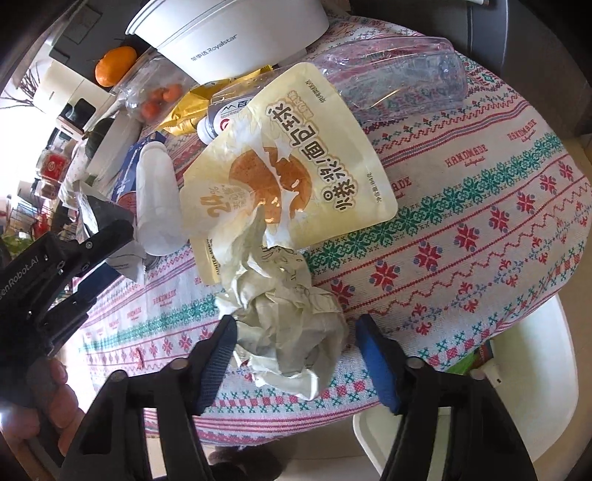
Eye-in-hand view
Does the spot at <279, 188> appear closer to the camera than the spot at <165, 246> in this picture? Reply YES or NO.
YES

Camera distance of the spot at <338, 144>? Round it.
10 cm

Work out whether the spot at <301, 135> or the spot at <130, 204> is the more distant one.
the spot at <130, 204>

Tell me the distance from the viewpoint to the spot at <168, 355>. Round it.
18 cm

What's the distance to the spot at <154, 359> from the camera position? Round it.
19 cm

